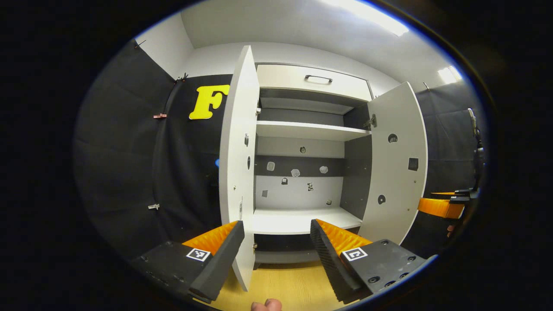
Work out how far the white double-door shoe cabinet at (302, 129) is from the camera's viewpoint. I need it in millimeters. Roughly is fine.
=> Roughly 550mm
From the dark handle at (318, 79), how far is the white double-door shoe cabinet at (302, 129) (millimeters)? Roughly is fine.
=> Roughly 263mm
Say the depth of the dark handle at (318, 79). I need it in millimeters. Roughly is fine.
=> Roughly 481mm
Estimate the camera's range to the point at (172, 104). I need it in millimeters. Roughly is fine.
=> Roughly 740mm
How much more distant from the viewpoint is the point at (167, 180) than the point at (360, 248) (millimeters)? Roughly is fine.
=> Roughly 686mm
